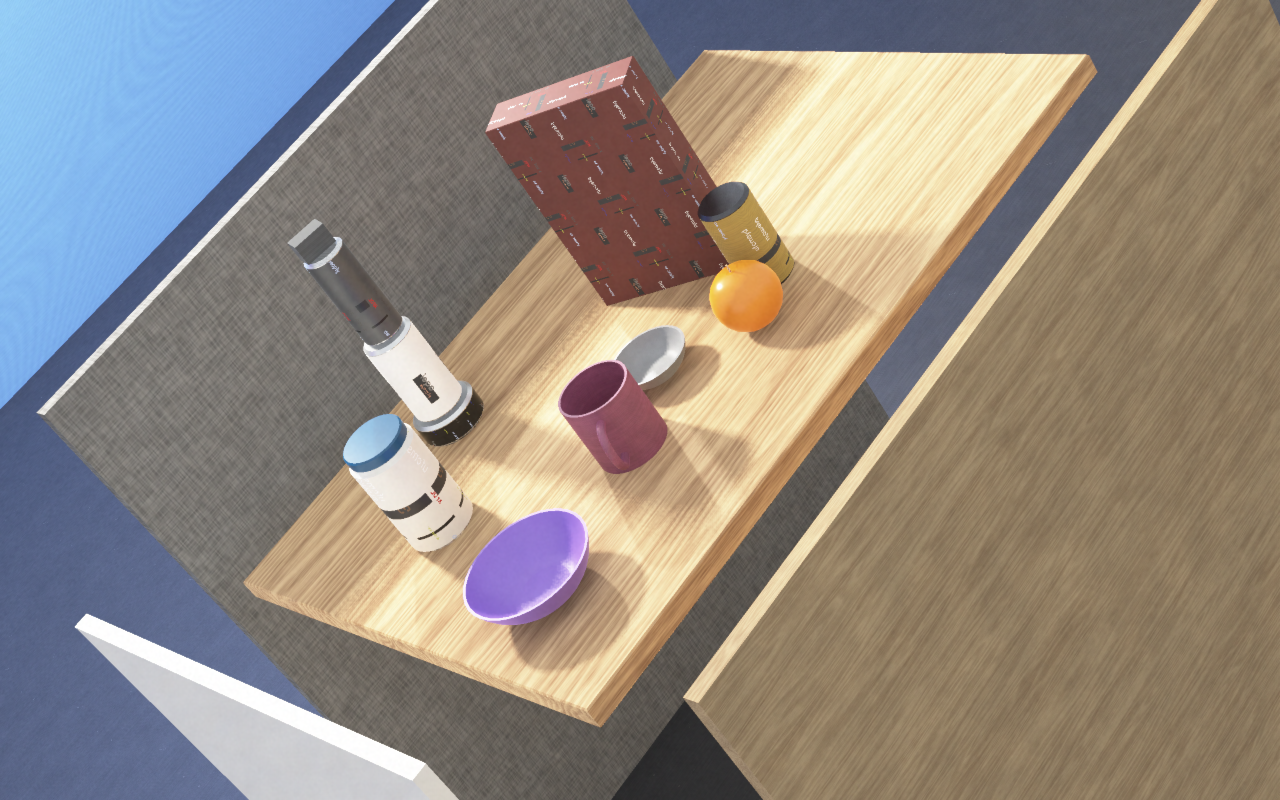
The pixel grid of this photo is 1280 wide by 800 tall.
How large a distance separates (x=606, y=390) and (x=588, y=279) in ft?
0.822

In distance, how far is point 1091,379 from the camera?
7.129 ft

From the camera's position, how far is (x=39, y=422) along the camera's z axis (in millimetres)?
5176

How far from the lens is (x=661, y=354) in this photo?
251.5 centimetres

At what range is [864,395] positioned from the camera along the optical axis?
348.5cm

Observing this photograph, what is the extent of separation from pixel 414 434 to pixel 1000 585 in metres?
0.690

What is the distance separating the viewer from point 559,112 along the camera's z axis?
96.92 inches

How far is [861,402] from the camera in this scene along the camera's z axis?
137.09 inches

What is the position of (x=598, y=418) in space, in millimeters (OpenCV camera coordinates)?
(-45, 20, 2343)

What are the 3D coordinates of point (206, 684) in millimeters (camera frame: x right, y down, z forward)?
(-457, 300, 2285)

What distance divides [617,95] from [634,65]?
0.047 metres

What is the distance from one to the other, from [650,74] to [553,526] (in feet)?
3.220

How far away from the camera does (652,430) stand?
2381 mm

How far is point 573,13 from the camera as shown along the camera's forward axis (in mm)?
3000

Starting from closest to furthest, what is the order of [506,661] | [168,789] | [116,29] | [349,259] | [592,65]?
1. [506,661]
2. [349,259]
3. [592,65]
4. [168,789]
5. [116,29]

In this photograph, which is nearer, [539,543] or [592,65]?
[539,543]

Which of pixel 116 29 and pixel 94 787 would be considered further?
pixel 116 29
